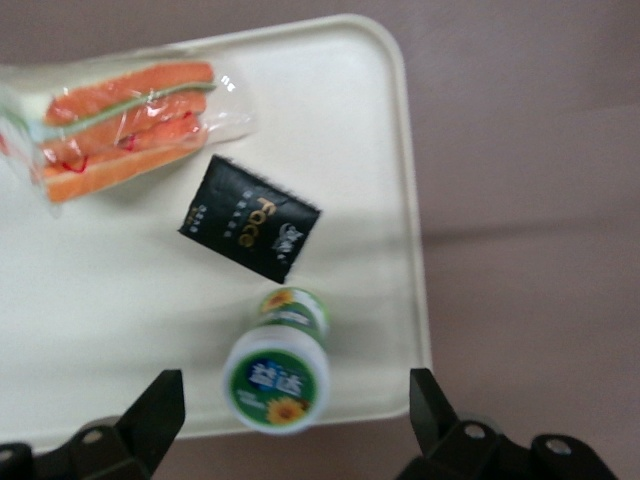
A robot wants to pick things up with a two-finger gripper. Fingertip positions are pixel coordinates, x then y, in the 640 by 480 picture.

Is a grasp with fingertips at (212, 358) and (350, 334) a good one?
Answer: Yes

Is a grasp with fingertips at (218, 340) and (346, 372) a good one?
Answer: Yes

